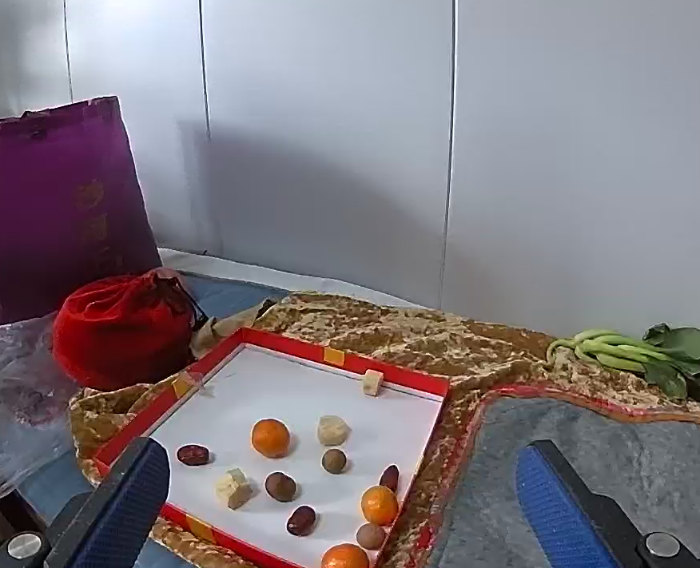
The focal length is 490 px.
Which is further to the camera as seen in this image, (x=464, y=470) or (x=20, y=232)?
(x=20, y=232)

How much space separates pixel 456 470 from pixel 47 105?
1.086 metres

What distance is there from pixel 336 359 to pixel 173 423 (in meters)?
0.192

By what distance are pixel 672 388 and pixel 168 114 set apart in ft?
2.768

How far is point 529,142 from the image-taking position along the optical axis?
0.532m

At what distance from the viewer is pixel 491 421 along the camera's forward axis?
459 millimetres

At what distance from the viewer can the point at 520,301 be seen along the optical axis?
0.617 metres

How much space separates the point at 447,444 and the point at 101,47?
884mm

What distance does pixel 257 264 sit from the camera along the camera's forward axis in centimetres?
79.7

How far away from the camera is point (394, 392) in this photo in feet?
1.698

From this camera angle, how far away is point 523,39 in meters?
0.483

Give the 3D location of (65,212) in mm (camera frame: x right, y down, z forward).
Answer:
(-347, -91, 525)

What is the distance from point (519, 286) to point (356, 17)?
0.401 metres

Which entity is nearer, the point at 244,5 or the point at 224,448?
the point at 224,448

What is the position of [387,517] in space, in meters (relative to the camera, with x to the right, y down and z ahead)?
(0.030, 0.181, 0.352)

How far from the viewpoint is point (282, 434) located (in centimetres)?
42.1

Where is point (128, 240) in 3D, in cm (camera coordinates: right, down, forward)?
(-30.9, -6.4, 63.6)

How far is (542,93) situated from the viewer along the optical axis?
19.68 inches

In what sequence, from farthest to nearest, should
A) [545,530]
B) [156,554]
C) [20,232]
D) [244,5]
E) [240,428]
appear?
1. [244,5]
2. [20,232]
3. [240,428]
4. [156,554]
5. [545,530]

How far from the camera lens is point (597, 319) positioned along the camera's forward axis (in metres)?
0.576

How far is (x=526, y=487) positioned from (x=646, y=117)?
51.0 centimetres

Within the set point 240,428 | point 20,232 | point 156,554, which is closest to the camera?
point 156,554

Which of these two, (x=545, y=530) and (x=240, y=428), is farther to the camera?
(x=240, y=428)
